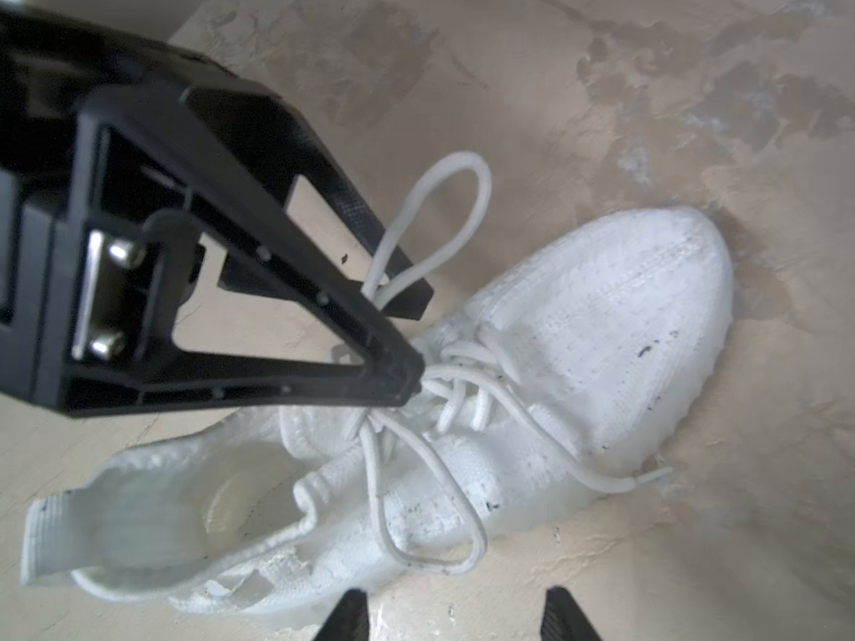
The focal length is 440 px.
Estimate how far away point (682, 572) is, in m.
0.165
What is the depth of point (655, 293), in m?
0.168
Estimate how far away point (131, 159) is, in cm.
7.6
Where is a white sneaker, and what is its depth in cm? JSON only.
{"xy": [314, 474], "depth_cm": 14.1}
